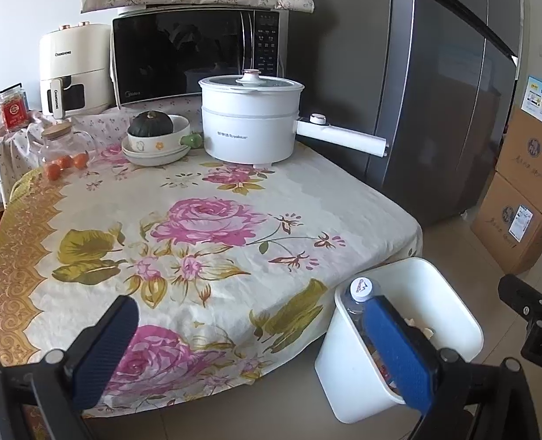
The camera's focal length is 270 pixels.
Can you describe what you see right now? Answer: A table with a flowery cloth holds a white pot with a long handle, a microwave and other kitchen items, with a white bin in front and a dark grey fridge and cardboard boxes nearby.
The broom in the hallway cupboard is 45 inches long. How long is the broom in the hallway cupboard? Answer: The broom in the hallway cupboard is 45 inches long.
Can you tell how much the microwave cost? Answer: No, I can't tell its price
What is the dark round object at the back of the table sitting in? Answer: A white bowl
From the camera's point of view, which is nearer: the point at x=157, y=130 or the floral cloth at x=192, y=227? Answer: floral cloth
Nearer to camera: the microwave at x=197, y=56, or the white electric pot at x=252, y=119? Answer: white electric pot
